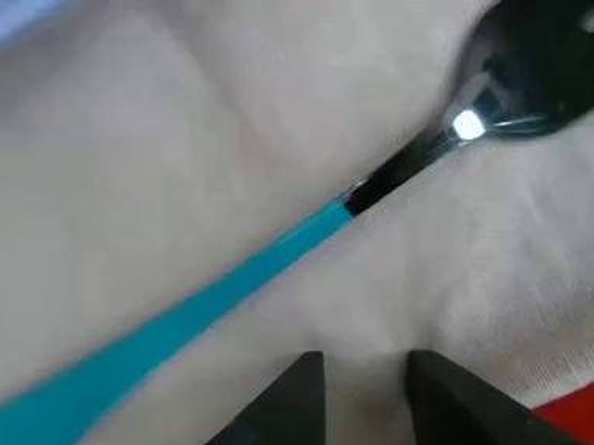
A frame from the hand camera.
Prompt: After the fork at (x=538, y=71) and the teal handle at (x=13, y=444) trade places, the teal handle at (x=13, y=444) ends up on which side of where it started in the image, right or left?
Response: Right.

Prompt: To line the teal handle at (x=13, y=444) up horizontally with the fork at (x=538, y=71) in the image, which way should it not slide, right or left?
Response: Left.

